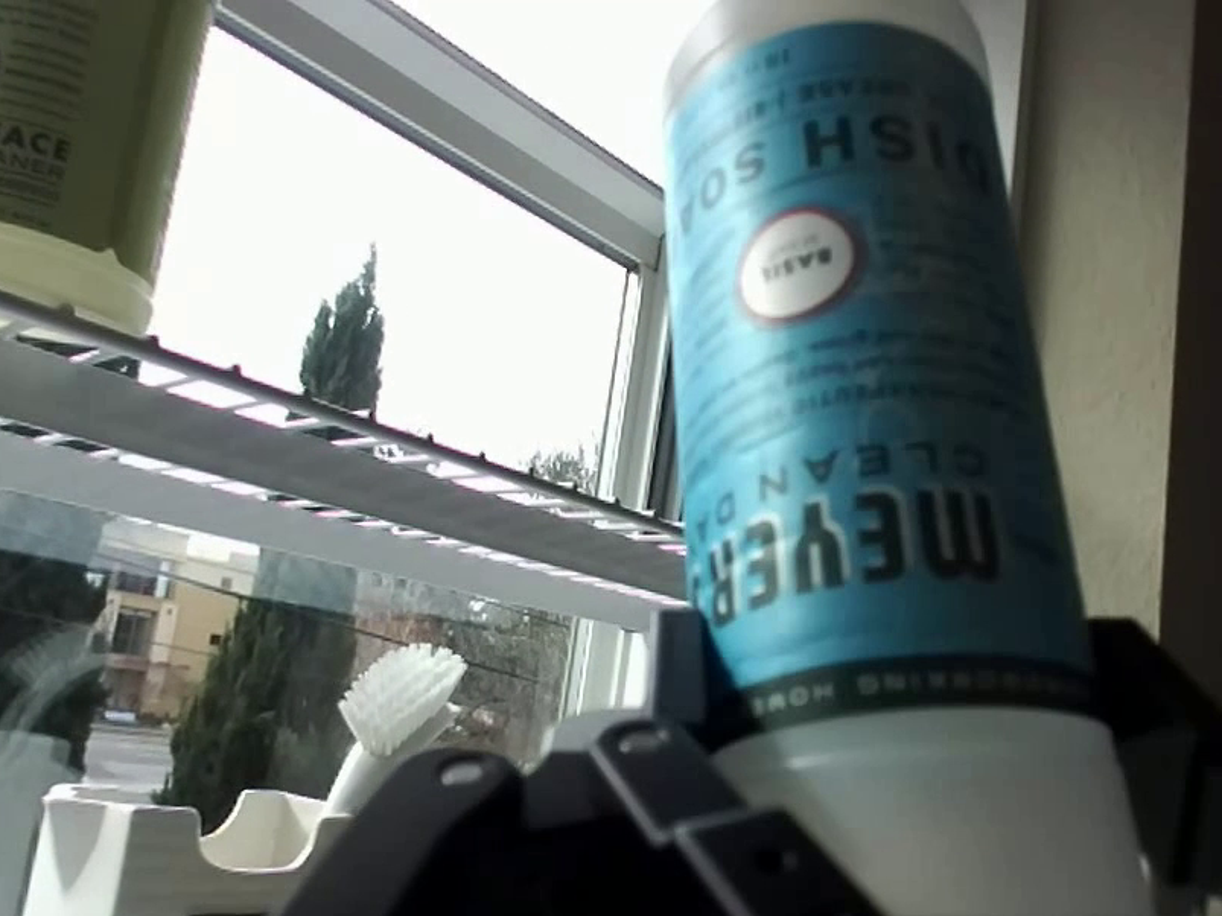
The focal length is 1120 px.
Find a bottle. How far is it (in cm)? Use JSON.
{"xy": [880, 542], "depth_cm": 14.0}
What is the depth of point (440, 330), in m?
0.86
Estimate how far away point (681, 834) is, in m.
0.10
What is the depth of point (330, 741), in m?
0.85
